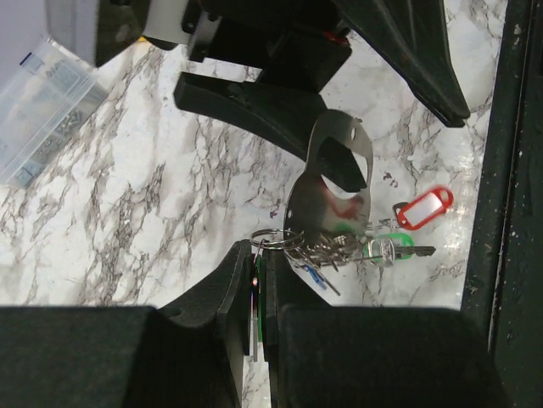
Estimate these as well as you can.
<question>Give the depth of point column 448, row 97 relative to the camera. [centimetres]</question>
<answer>14.1cm</answer>
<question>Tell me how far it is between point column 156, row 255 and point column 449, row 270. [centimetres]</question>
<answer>32.9cm</answer>
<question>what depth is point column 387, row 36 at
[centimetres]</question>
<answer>13.6cm</answer>
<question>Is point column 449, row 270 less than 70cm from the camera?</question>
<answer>yes</answer>
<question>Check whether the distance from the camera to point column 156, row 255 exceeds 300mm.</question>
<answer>yes</answer>
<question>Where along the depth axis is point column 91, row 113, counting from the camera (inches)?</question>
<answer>19.7in</answer>
